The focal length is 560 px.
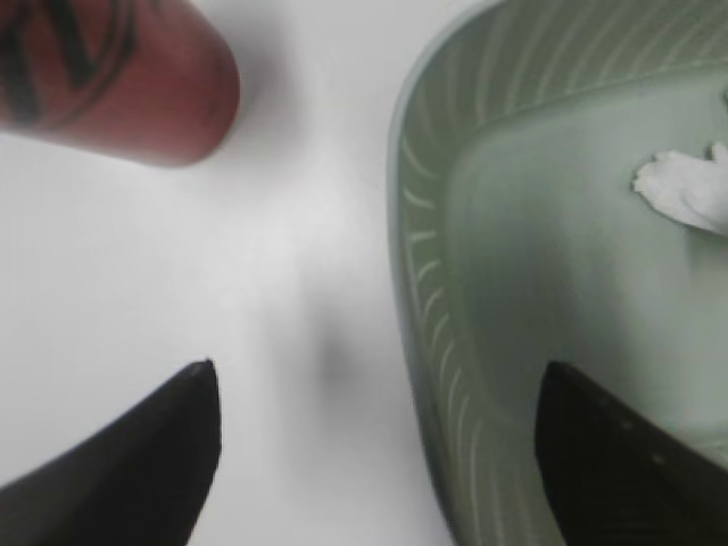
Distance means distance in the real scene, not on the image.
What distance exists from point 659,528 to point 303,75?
0.173 meters

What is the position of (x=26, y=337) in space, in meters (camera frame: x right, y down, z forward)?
(-0.129, 0.030, 0.213)

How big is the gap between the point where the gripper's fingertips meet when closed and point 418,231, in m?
0.083

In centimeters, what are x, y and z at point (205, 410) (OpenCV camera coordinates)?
(-3.2, 3.0, 11.0)

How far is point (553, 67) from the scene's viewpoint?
17.6 centimetres

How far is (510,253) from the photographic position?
0.195 metres

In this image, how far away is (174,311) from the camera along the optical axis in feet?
0.689

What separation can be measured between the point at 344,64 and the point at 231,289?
0.092m

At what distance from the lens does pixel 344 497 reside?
0.211 metres

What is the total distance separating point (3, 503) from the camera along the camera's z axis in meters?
0.070

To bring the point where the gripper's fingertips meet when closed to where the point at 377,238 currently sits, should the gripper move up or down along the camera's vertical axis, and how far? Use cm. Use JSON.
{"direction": "up", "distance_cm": 3.9}

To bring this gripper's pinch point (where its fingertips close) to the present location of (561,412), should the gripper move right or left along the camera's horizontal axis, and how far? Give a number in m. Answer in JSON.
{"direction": "right", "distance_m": 0.034}

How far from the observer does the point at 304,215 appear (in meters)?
0.204

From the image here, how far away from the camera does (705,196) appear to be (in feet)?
0.607

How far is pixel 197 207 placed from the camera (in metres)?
0.206

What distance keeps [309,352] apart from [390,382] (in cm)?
3.2

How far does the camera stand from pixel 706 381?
0.194m

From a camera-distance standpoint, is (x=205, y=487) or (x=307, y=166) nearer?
(x=205, y=487)

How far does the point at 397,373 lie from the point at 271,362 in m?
0.047

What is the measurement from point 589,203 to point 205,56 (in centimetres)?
13.3

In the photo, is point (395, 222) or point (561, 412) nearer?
point (561, 412)

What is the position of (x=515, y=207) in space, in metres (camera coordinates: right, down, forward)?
(0.051, -0.017, 0.193)

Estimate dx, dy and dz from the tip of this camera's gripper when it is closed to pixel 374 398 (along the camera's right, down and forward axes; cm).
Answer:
(0.1, 2.0, 8.8)

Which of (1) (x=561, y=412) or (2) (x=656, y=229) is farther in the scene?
(2) (x=656, y=229)

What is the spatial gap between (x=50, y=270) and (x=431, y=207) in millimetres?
144
